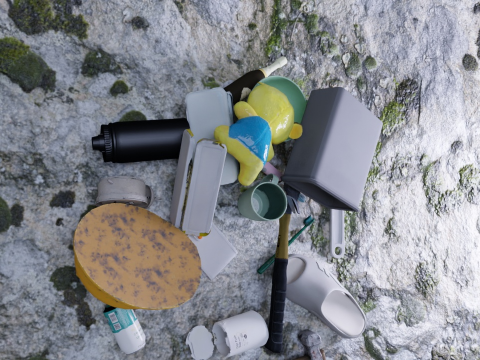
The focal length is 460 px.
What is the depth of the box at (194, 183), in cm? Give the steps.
Edge pixels: (205, 139), (188, 234)
Actual size across the view ≈ 19.7 cm
Apparent size = √((205 − 188)² + (234 − 139)²) = 97 px
Depth = focal length × actual size / apparent size = 460 × 19.7 / 97 = 93.4 cm
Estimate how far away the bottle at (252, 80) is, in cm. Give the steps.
Edge pixels: (231, 94), (286, 58)
Actual size across the view ≈ 15.4 cm
Apparent size = √((286 − 231)² + (94 − 58)²) = 66 px
Depth = focal length × actual size / apparent size = 460 × 15.4 / 66 = 107.3 cm
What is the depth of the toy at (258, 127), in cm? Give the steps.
Edge pixels: (231, 155), (289, 99)
Actual size across the view ≈ 16.7 cm
Apparent size = √((289 − 231)² + (155 − 99)²) = 81 px
Depth = focal length × actual size / apparent size = 460 × 16.7 / 81 = 94.8 cm
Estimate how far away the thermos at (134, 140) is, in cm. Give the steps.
Edge pixels: (92, 143), (182, 138)
Actual size across the view ≈ 18.8 cm
Apparent size = √((182 − 92)² + (143 − 138)²) = 90 px
Depth = focal length × actual size / apparent size = 460 × 18.8 / 90 = 96.1 cm
